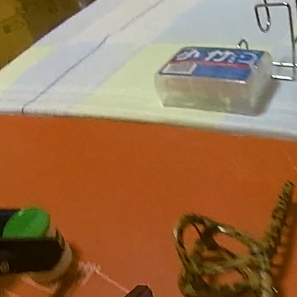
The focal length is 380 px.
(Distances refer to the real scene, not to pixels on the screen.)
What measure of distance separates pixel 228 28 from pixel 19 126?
0.816 ft

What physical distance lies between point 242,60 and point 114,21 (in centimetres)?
30.1

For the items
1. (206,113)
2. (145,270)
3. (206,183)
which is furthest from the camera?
(206,113)

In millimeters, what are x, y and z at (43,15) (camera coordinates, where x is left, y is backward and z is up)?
(344, -1136, 416)

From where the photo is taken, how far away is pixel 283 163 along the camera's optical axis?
0.762ft

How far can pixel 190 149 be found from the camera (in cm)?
26.6

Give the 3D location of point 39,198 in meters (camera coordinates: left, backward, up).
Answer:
(0.080, -0.272, -0.034)

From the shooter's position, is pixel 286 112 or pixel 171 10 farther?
pixel 171 10

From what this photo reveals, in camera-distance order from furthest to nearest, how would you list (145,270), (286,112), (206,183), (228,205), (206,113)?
(206,113), (286,112), (206,183), (228,205), (145,270)

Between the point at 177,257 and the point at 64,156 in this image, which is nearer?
the point at 177,257

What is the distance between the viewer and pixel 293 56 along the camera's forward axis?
0.33 metres

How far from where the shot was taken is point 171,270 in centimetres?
19.2

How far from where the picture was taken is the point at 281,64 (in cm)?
32.6

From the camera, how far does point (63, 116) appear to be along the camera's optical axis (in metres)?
0.36

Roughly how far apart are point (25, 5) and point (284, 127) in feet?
3.34

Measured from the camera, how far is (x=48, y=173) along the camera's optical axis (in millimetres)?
292

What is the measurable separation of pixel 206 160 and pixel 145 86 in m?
0.13

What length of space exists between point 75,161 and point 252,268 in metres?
0.17

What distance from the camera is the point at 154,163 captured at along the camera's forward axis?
266 mm

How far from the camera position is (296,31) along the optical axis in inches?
14.99

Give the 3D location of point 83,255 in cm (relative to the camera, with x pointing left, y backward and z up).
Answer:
(4.0, -21.8, -6.1)

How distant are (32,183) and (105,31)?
28.7 cm

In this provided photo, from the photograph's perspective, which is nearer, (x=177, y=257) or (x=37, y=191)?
(x=177, y=257)
